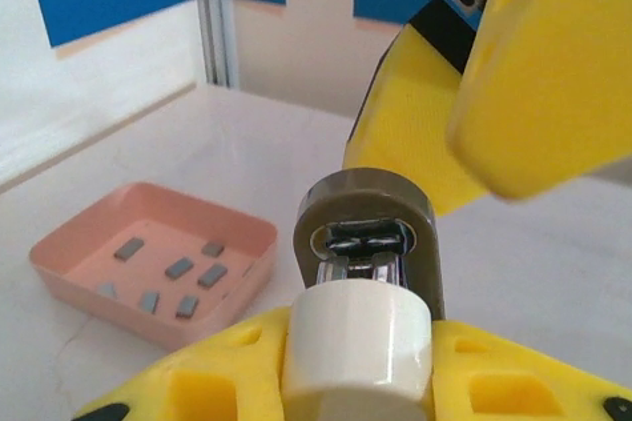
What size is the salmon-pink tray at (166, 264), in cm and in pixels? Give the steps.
True size ≈ 18.5 cm
Opposite edges: (60, 228), (253, 298)
Apparent size = √((253 - 60)² + (298 - 228)²) = 205 px
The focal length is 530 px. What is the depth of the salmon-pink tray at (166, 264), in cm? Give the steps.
Distance from the camera = focal length · true size / apparent size = 530 · 18.5 / 205 = 47.8 cm
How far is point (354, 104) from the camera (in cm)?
80.9
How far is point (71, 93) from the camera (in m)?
0.640
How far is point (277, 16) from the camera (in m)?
0.799
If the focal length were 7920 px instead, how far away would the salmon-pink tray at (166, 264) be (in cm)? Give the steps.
Distance from the camera = focal length · true size / apparent size = 7920 · 18.5 / 205 = 714.7 cm
